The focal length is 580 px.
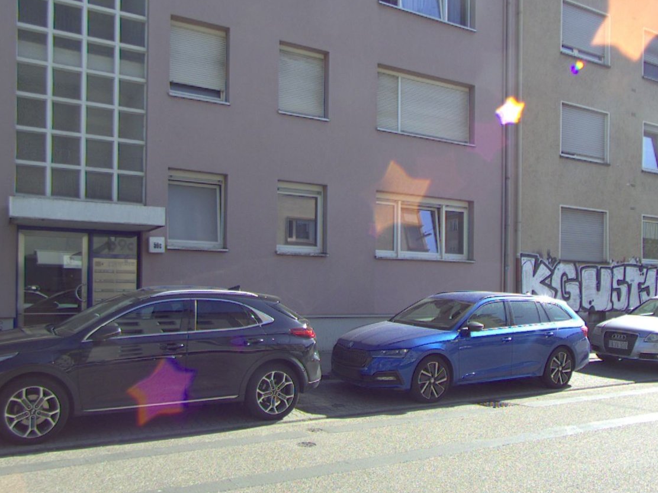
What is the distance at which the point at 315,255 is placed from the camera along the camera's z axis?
12.3m

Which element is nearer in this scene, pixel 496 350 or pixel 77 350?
pixel 77 350

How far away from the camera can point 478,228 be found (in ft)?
48.2

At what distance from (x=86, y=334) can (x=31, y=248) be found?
876 centimetres

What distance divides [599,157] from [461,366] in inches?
461

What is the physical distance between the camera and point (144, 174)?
10529mm

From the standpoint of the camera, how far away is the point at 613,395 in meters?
8.59

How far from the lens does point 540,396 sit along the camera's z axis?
8355 mm

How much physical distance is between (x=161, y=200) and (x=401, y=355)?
215 inches

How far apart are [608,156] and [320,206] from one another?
9.91 meters

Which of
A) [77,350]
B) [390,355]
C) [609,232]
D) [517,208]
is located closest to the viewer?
[77,350]

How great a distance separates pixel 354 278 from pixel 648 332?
5.84 m

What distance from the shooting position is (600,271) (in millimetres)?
17326

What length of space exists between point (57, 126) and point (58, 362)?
216 inches

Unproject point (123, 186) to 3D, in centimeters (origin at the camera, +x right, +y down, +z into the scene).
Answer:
(-378, -106, 1064)

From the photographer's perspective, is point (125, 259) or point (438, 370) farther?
point (125, 259)

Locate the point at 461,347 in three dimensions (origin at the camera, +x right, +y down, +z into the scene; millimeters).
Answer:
(1907, 1405, 8422)

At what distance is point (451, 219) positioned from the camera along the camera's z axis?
16.6 m

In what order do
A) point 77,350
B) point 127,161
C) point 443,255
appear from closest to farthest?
point 77,350
point 127,161
point 443,255

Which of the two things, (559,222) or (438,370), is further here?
(559,222)

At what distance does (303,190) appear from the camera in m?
12.5

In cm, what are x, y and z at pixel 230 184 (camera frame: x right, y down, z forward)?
(-192, -115, 1136)

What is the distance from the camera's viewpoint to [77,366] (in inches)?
232
